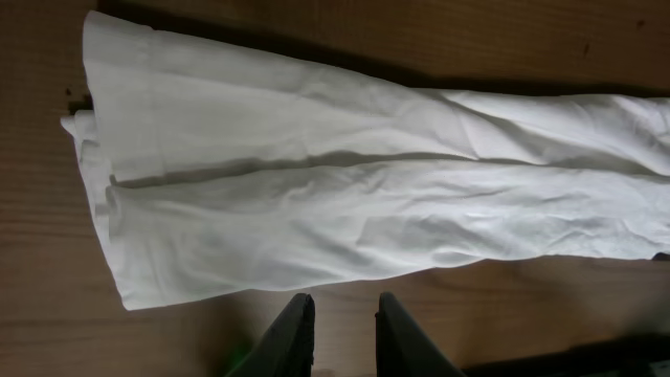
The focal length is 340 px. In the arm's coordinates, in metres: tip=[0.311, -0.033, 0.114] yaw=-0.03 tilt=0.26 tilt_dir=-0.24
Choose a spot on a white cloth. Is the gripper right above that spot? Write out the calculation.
White cloth: at (357, 177)
Where the gripper would land: (286, 154)
Offset right in the picture ≈ 0.038 m
Offset up in the picture ≈ -0.014 m
Picture right, in the arm's axes = (cos(yaw), sin(yaw)) = (cos(-0.03), sin(-0.03)) = (1.000, -0.030)
Picture up, in the arm's axes = (-sin(yaw), cos(yaw)) = (0.030, 1.000)
Move = offset right × picture right + offset up × picture up = 0.038 × (1.000, -0.030) + (-0.014) × (0.030, 1.000) = (0.038, -0.015) m
Target = tip + move = (0.311, -0.033) + (0.038, -0.015) = (0.349, -0.048) m
Length of the move = √(0.038² + (-0.015)²) = 0.041 m
Lined up (within 0.02 m)? 0.041 ≥ 0.02, so no
